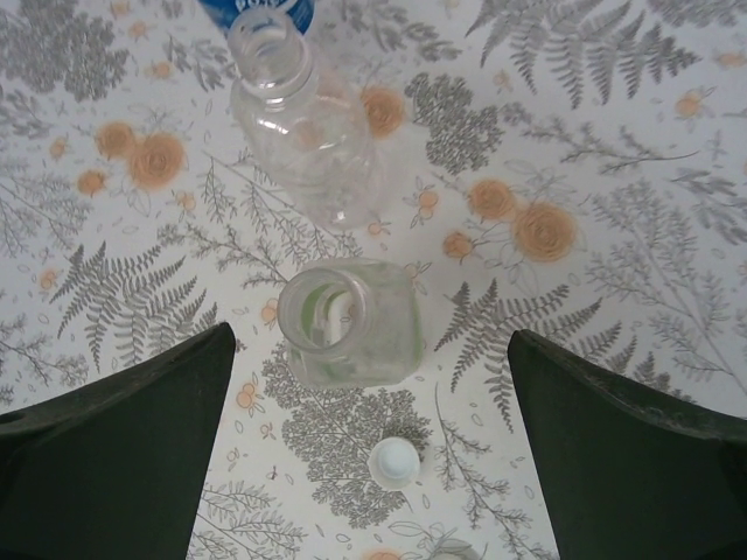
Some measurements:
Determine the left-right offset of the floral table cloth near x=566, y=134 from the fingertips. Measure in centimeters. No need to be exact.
It's 13 centimeters right.
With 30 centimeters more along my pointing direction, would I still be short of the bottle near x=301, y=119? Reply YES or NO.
NO
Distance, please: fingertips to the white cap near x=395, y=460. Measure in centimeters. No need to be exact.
About 17 centimeters from the white cap near x=395, y=460.
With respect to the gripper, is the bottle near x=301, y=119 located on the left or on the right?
I'm going with left.
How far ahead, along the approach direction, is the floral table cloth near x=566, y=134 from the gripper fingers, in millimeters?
Close to 197 millimeters.
